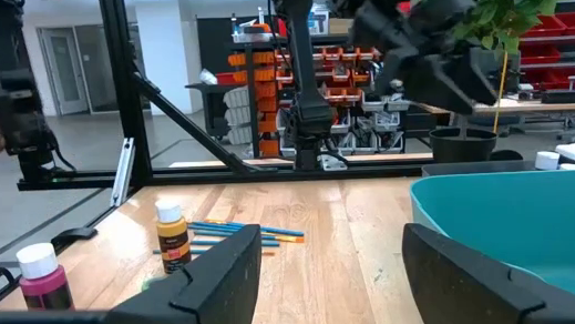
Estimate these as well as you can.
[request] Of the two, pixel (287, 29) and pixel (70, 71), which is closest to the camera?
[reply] That would be pixel (287, 29).
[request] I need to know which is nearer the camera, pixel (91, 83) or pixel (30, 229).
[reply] Pixel (30, 229) is closest.
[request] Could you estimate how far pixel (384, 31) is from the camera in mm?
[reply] 452 millimeters.
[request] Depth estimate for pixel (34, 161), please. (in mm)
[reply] It's roughly 757 millimeters from the lens.
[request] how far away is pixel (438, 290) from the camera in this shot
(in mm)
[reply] It's 83 millimeters away.
